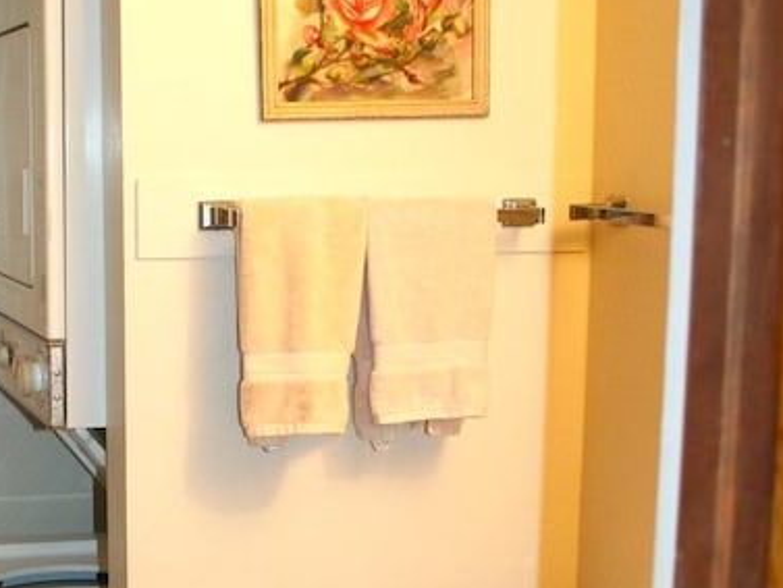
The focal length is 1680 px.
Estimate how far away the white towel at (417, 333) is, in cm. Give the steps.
Edge pixels: (441, 198), (428, 433)
True size ≈ 35.9 cm
Size in pixels = √((441 − 428)² + (433 − 198)²) = 235 px
Distance from the camera = focal length × true size ÷ size in pixels = 1680 × 35.9 ÷ 235 = 256.6 cm
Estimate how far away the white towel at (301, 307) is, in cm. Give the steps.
Edge pixels: (298, 198), (298, 439)
True size ≈ 35.8 cm
Size in pixels = 439 − 198 = 241 px
Distance from the camera = focal length × true size ÷ size in pixels = 1680 × 35.8 ÷ 241 = 249.6 cm
